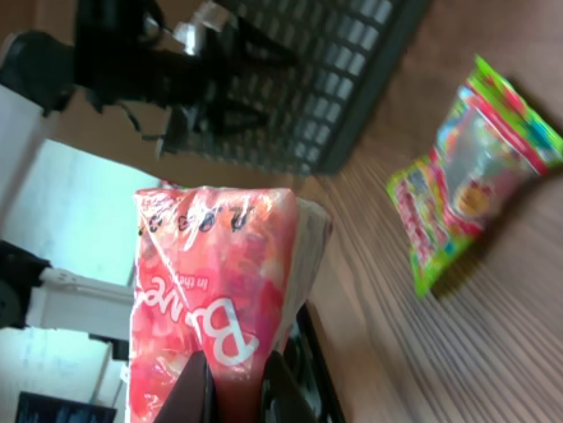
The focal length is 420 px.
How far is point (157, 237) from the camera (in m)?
0.115
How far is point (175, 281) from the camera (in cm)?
10.8
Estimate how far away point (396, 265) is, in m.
0.446
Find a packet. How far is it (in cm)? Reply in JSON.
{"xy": [501, 146], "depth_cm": 31.1}
